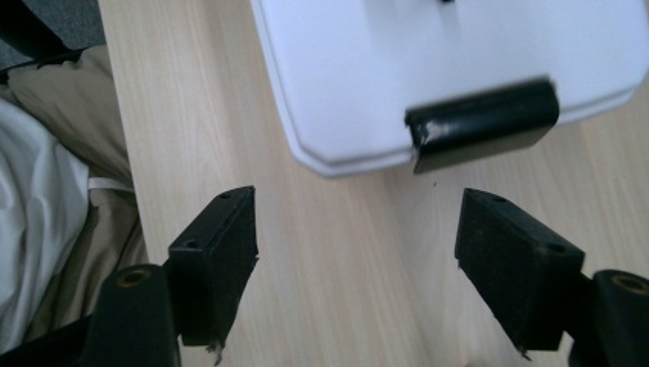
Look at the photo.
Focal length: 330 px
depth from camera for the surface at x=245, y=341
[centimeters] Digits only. 29
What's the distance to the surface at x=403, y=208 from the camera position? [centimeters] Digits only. 30
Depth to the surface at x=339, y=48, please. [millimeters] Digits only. 151
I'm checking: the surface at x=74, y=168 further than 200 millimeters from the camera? Yes.
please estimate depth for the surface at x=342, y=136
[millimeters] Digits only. 150
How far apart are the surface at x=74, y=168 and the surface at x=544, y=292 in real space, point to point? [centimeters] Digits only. 43
